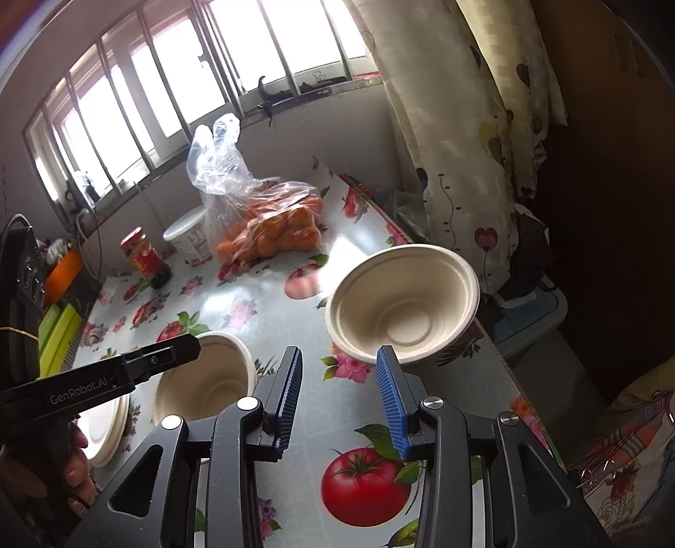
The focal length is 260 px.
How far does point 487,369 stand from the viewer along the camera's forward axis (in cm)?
18.1

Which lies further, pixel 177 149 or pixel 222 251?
pixel 177 149

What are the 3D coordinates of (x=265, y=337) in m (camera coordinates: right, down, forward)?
(-0.083, 0.059, 0.291)

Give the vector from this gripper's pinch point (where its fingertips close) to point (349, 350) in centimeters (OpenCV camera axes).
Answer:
(0.8, 1.1, 6.0)

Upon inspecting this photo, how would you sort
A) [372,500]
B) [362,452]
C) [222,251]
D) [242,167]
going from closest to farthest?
[372,500], [362,452], [242,167], [222,251]

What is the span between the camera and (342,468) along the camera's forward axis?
0.547 feet

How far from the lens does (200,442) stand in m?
0.061

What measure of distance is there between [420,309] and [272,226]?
24.7 centimetres

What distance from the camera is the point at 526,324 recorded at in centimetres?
50.1

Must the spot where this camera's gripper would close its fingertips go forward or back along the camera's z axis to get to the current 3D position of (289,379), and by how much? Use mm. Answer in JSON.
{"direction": "back", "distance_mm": 34}

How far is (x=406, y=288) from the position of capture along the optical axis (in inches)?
10.12

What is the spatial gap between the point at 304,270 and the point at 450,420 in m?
0.309

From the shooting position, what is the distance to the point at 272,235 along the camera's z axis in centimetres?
38.1

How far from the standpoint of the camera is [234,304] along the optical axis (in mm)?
352

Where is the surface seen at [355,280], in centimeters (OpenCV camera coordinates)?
(1.9, -0.5, 25.4)

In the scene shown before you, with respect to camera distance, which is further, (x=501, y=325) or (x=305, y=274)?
(x=501, y=325)

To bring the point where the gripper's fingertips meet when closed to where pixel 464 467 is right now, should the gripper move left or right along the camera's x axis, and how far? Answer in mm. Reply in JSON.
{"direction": "right", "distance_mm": 31}

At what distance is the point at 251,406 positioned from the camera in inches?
2.94

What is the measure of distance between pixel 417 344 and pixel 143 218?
75.0 cm

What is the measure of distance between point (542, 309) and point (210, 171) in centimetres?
75.6

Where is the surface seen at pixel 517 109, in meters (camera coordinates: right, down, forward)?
(0.464, -0.454, 0.423)

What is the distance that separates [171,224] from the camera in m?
0.601

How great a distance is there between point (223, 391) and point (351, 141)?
1.950 feet

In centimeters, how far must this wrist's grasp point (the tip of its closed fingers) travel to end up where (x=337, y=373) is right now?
11.2

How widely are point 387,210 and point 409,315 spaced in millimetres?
455

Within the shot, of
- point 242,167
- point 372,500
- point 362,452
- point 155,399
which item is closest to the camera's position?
point 372,500

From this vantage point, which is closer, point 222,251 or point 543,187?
point 222,251
